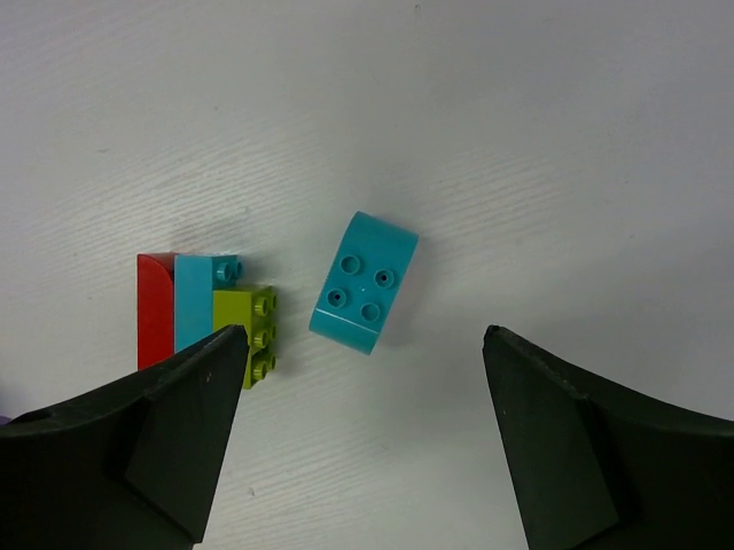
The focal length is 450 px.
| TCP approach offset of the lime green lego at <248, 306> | 44 mm |
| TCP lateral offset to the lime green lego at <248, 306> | left: 54 mm |
